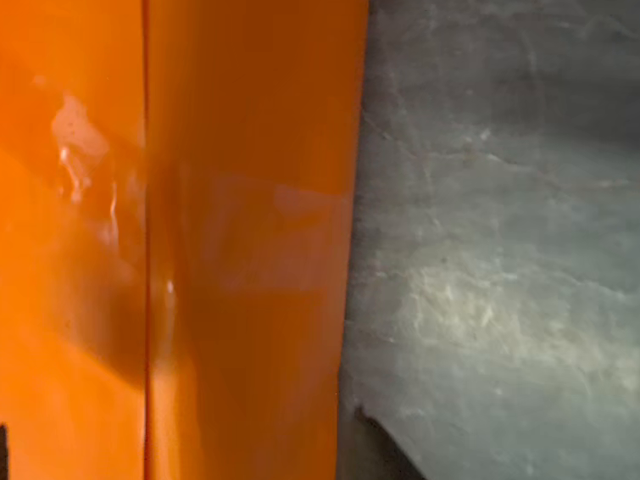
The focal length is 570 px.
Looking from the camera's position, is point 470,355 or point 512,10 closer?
point 512,10

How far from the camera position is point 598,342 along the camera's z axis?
15.2 centimetres

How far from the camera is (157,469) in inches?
4.29

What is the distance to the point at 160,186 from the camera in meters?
0.085

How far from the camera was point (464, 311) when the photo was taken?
0.162m

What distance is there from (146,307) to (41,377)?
3.7 centimetres

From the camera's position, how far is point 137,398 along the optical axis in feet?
0.337

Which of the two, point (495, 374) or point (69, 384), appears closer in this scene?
point (69, 384)

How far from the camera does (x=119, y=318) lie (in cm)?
9.7

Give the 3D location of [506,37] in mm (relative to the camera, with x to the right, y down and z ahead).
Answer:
(39, -41, 130)

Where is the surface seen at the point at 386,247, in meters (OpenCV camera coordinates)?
(0.016, 0.001, 0.163)

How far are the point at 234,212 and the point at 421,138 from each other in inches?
2.54

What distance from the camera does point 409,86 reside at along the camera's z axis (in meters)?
0.142

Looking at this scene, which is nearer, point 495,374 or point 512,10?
point 512,10

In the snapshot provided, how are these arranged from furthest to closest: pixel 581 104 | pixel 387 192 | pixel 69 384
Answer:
pixel 387 192 > pixel 581 104 > pixel 69 384

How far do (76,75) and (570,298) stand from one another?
0.391 feet

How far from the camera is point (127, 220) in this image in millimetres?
88

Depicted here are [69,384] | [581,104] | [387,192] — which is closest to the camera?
[69,384]

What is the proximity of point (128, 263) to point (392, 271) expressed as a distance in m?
0.089

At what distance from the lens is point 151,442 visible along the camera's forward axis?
4.20 inches

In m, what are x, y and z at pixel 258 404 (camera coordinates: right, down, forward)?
(-0.013, 0.030, 0.122)

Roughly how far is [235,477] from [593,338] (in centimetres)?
8.5
